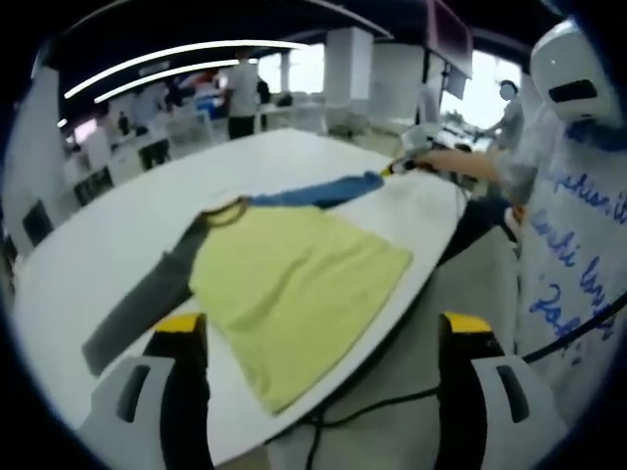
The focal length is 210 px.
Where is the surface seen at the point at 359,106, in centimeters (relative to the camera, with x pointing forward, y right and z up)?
(338.1, 69.1, 233.4)

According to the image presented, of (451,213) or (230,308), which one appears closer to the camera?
(230,308)

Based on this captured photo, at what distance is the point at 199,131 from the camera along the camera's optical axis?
4.914 ft

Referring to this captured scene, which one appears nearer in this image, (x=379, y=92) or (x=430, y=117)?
(x=430, y=117)

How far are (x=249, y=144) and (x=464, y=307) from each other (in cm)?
110.8

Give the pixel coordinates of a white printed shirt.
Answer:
(578, 245)

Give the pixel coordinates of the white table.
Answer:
(108, 235)

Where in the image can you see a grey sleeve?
[142,308]

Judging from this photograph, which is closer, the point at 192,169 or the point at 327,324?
the point at 327,324

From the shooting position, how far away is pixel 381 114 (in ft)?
13.768

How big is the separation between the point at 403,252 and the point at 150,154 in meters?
2.599

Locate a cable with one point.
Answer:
[372, 406]

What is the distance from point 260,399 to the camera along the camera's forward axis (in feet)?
0.623

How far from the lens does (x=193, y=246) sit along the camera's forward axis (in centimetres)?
38.7

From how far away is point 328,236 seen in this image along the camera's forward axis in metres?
0.442

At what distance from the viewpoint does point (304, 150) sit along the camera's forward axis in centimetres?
90.8

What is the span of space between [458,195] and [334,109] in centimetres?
323.4

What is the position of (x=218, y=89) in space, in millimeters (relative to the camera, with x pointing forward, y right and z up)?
(4040, -2707, 3689)

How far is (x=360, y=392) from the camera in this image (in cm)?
22.0

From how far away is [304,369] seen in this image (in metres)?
0.229

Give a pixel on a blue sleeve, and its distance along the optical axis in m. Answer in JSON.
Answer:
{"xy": [313, 193], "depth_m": 0.579}

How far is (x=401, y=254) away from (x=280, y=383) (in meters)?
0.324
